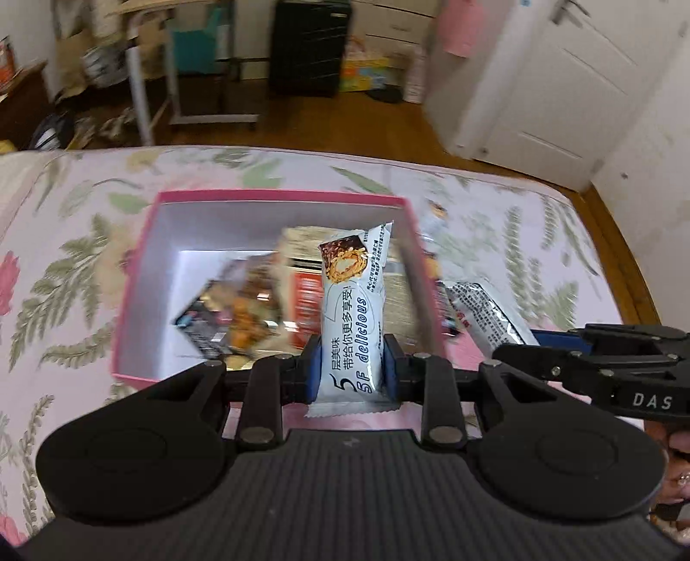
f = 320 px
pixel (x=217, y=414) camera distance	7.6 centimetres
lens-to-pixel (x=404, y=118) distance	154.4 centimetres
depth to pixel (x=142, y=286)	27.2 centimetres
pixel (x=541, y=365) range from camera	13.9 centimetres
pixel (x=326, y=47) depth (from camera)	125.8 centimetres
farther from camera (pixel (x=358, y=340) vs pixel (x=413, y=89))	Pixel (x=413, y=89)
